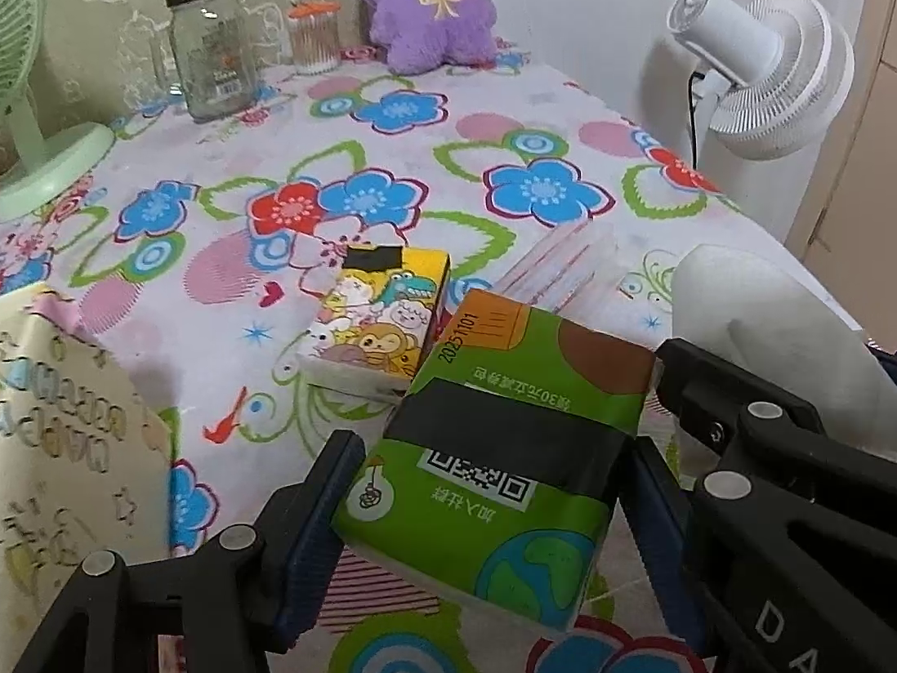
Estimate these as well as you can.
the green tissue pack physical width ... 4.9 centimeters.
the yellow cartoon-print fabric bin distance from lens ... 10.4 centimeters.
